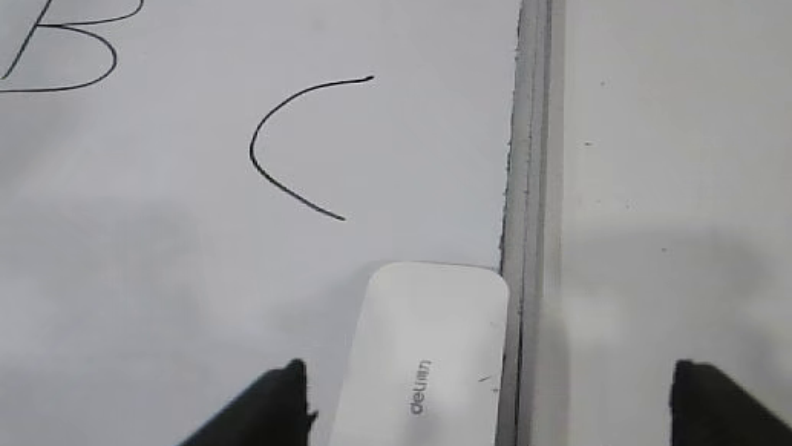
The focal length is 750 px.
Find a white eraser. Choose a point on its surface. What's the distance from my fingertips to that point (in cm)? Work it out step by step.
Where the fingertips would meet: pixel (486, 414), depth ≈ 12.1 cm
White eraser: pixel (414, 420), depth ≈ 29.2 cm
Forward = object depth - fingertip depth = 29.2 - 12.1 = 17.1 cm
Right of the fingertips ≈ -3.0 cm
Down from the fingertips ≈ 3.8 cm
Total distance = √(forward² + right² + down²) = √(17.1² + (-3.0)² + 3.8²) = 17.8 cm
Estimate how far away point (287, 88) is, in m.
0.450
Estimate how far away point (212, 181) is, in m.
0.406
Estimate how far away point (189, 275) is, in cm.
37.0
